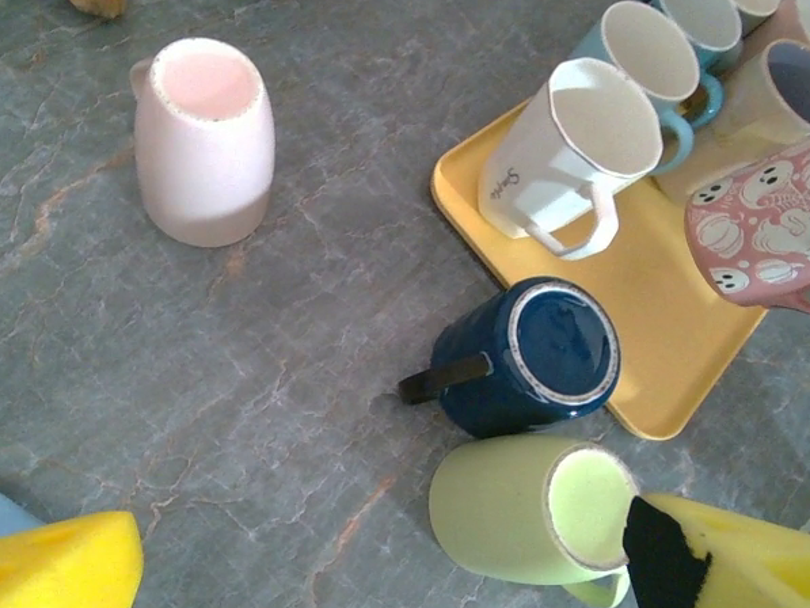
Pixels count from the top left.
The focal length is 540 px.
If the pale pink mug at pixel [204, 141] is handed over to where the navy mug at pixel [537, 360] sits, which way does it travel in the image, right or left? Right
From the wrist camera's view, if the gripper slides right, is it moving away from or toward the pale pink mug at pixel [204, 141]? Away from
If the photo were rotated 90 degrees clockwise, which would be further left: the navy mug at pixel [537, 360] or the pale pink mug at pixel [204, 141]? The navy mug
